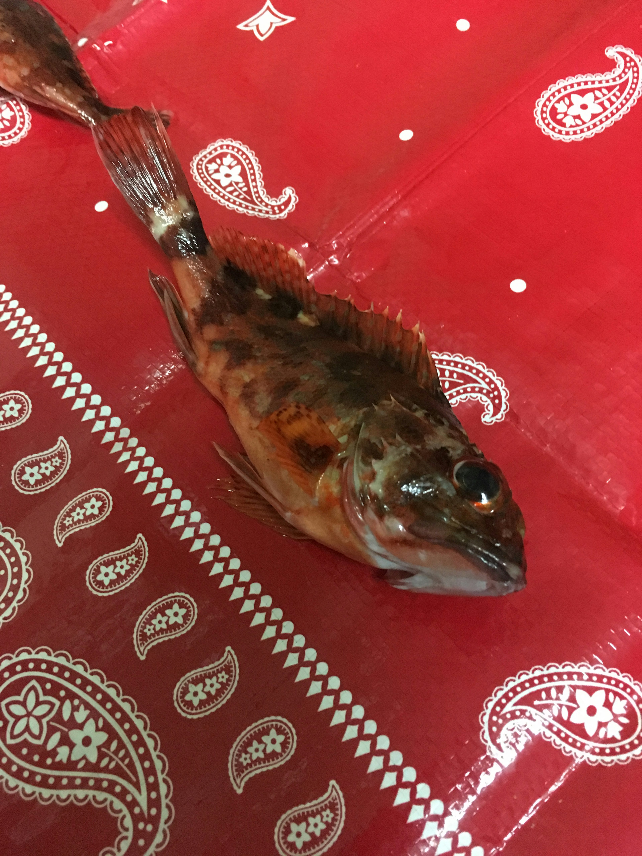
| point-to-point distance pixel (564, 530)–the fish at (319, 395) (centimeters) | 8.5 |
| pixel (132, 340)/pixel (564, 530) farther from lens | pixel (132, 340) |
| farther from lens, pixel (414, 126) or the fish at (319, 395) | pixel (414, 126) |
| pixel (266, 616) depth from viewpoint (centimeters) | 21.1 |
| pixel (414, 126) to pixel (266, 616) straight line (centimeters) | 19.5 |
